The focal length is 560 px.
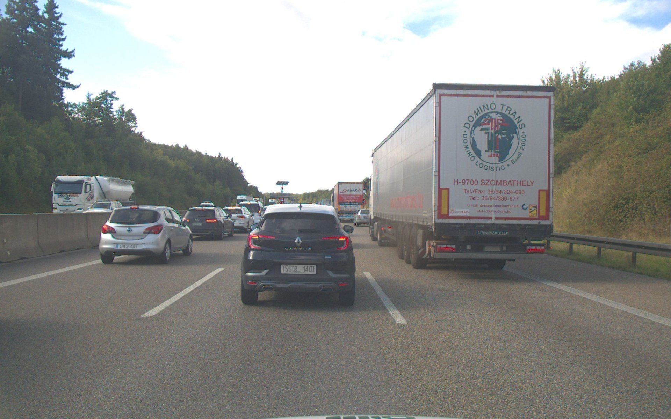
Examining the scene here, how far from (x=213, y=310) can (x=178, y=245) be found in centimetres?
792

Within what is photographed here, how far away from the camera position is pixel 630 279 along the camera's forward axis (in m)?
12.7

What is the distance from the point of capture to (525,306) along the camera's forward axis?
9021mm

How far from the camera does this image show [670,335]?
7.12m

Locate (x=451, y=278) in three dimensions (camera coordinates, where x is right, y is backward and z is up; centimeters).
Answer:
(243, -1240, -152)

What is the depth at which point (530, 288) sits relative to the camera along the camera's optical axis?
11247 millimetres

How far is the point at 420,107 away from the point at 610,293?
16.5 ft

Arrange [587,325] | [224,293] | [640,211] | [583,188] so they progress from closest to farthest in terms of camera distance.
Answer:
[587,325], [224,293], [640,211], [583,188]

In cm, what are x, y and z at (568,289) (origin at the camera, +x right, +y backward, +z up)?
(445, -1101, -156)

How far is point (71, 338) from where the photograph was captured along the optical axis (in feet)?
21.4

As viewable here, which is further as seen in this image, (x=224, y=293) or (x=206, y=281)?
(x=206, y=281)

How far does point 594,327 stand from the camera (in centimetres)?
739

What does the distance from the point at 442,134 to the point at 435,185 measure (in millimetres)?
1025

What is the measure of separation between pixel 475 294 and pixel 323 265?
13.1ft

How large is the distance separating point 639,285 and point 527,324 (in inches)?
212

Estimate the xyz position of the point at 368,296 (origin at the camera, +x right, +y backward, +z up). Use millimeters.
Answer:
(471, -9804, -1504)

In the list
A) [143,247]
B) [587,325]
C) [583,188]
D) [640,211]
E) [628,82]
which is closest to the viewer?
[587,325]

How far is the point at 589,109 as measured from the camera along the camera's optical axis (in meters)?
51.7

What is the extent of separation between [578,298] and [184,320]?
6.71 m

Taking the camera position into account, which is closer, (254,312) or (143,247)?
(254,312)

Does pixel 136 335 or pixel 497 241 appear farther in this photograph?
pixel 497 241

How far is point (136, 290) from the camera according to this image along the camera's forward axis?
10.2 meters

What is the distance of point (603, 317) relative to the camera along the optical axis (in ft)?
27.1
